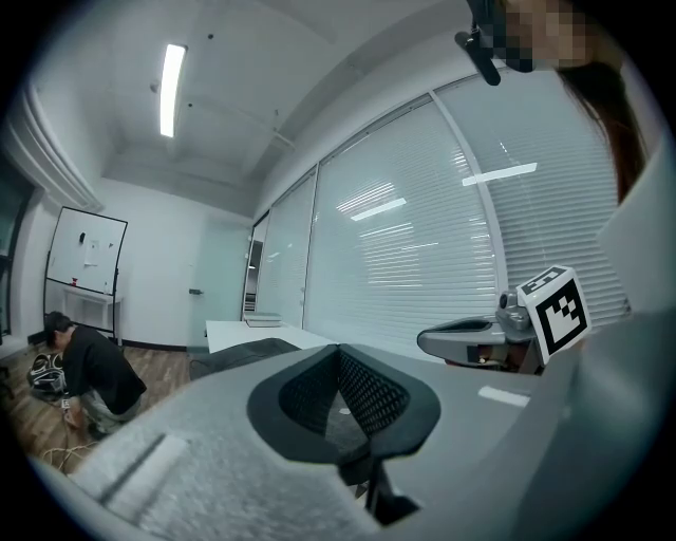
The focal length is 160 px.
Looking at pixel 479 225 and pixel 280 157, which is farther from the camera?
pixel 280 157

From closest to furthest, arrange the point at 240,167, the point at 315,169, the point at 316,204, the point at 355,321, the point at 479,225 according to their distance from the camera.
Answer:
the point at 479,225 → the point at 355,321 → the point at 316,204 → the point at 315,169 → the point at 240,167

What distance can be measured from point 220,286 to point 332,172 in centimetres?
253.6

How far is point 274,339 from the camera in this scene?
1.731 ft

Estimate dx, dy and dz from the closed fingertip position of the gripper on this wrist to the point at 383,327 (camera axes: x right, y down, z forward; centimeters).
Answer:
(19.9, 21.9, 57.3)

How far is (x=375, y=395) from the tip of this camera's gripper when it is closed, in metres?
0.04

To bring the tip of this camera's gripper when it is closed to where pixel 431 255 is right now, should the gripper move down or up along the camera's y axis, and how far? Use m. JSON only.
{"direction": "up", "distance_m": 0.103}

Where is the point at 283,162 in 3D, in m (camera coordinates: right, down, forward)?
(-0.900, -1.732, 2.263)

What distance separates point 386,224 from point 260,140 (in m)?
2.75

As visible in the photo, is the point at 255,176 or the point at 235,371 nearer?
the point at 235,371

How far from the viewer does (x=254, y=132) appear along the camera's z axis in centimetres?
192.5

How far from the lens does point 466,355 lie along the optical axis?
0.419 feet

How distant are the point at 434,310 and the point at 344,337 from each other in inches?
19.26

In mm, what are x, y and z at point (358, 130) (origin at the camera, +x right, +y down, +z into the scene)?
(163, -1100, 1039)

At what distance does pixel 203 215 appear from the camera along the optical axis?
2239 millimetres

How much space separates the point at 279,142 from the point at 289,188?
1.09 metres

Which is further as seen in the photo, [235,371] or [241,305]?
[241,305]

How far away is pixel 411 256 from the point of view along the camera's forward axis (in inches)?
25.69

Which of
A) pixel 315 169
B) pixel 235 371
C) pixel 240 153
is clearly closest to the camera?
pixel 235 371

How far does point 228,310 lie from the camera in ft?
7.86

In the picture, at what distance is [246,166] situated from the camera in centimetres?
258.4

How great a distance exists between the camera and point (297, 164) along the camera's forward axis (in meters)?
1.79

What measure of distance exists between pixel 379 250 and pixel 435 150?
600 mm

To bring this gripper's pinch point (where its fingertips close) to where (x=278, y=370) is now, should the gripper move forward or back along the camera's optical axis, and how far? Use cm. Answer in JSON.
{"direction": "back", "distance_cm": 3.9}

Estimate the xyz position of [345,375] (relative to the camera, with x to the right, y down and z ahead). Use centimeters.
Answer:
(0.5, 7.3, 9.5)

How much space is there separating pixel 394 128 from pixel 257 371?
1.30 m

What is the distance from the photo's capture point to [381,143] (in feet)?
2.89
